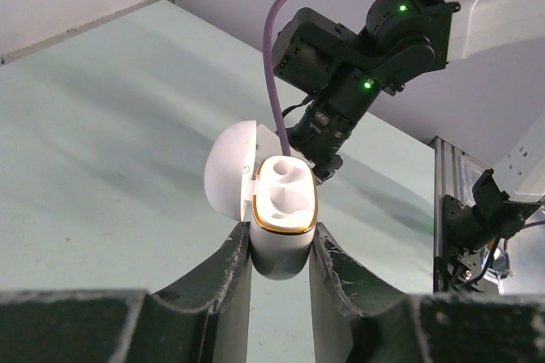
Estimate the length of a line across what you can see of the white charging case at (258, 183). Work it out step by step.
Physical span ≈ 5.3 cm
Endpoints: (223, 132), (307, 253)
Span in the image = √((307 - 223)² + (253 - 132)²) = 147 px
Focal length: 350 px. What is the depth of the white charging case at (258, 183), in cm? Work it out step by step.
Depth = focal length × physical span / span in the image = 350 × 5.3 / 147 = 12.6 cm
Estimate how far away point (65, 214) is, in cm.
38.5
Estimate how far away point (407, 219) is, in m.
0.607
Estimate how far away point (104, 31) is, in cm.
62.3
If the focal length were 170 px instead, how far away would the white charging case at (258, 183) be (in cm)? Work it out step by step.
Depth = focal length × physical span / span in the image = 170 × 5.3 / 147 = 6.1 cm
